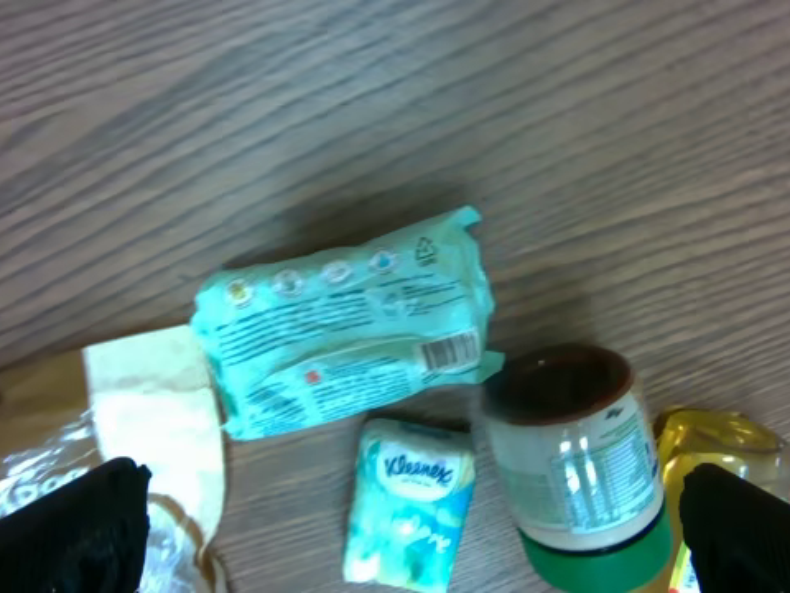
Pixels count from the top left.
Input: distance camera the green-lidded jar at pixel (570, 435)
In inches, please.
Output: The estimated depth of the green-lidded jar at pixel (570, 435) from the camera is 7.6 inches.
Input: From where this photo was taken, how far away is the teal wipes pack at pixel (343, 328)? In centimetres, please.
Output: The range from the camera to the teal wipes pack at pixel (343, 328) is 21.9 centimetres.
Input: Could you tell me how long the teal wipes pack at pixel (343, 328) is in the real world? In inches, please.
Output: The longest measurement of the teal wipes pack at pixel (343, 328) is around 4.7 inches.
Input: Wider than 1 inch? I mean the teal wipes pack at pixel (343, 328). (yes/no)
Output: yes
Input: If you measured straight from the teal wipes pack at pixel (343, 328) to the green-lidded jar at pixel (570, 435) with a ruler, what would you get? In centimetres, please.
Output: The distance from the teal wipes pack at pixel (343, 328) to the green-lidded jar at pixel (570, 435) is 9.8 centimetres.
